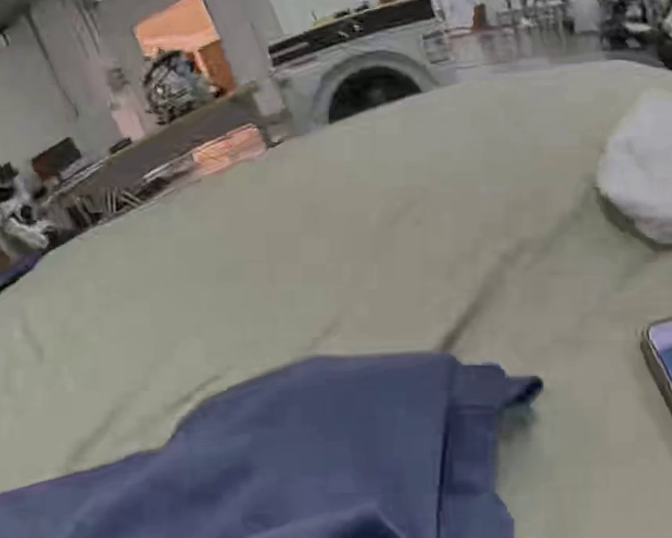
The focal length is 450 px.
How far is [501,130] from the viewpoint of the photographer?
0.584 metres

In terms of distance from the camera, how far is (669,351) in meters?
0.180

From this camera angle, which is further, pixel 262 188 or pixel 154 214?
pixel 154 214

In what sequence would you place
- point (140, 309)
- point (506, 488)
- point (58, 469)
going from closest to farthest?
point (506, 488), point (58, 469), point (140, 309)

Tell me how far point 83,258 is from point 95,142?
6042mm

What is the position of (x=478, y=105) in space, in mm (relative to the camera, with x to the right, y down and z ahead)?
(240, -301, 761)

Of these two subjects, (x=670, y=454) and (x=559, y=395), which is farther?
(x=559, y=395)

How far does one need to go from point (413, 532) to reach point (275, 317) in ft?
0.840

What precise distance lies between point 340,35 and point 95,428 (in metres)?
1.495

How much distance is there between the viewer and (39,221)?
369.7 centimetres

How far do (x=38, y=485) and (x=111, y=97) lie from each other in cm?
683.2

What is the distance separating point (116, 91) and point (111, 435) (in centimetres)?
693.0

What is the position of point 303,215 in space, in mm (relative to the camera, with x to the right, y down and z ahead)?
(-38, -64, 538)

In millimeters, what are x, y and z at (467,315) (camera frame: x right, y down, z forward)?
(81, 27, 272)

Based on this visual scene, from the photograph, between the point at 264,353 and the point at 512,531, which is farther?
the point at 264,353

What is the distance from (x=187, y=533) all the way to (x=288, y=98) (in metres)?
1.596

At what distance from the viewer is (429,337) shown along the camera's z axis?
26.5 cm

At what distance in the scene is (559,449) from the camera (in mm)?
171

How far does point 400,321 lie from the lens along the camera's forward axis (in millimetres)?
292

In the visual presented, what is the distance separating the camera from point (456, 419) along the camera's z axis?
17.7 cm

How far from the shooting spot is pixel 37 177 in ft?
16.466

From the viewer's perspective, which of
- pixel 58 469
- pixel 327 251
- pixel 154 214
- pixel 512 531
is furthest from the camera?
pixel 154 214

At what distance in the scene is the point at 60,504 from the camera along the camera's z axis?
9.41 inches
